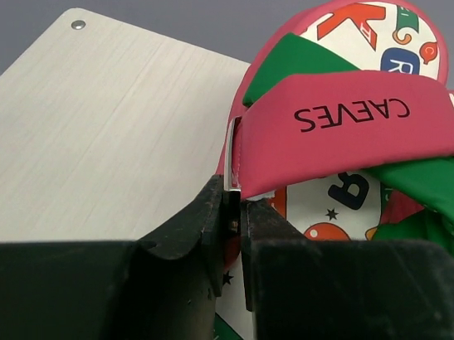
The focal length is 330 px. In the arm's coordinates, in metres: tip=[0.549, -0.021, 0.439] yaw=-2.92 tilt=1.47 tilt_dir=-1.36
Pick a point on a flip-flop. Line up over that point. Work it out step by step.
Flip-flop: at (392, 37)
Spot straight below the gripper: (234, 180)
Error right in the picture ≈ 0.077 m
Error up in the picture ≈ 0.067 m
Picture right, in the arm's axes = (cos(yaw), sin(yaw)) = (cos(-2.92), sin(-2.92)) = (-0.976, -0.220)
Picture up, in the arm's axes = (-sin(yaw), cos(yaw)) = (0.220, -0.976)
Move = error right × picture right + error up × picture up = 0.077 × (-0.976, -0.220) + 0.067 × (0.220, -0.976) = (-0.060, -0.082) m
Target = tip + move = (0.549, -0.021) + (-0.060, -0.082) = (0.489, -0.103) m
Length of the move = √((-0.060)² + (-0.082)²) = 0.102 m
Lined up before moving (within 0.02 m)? 0.102 ≥ 0.02, so no
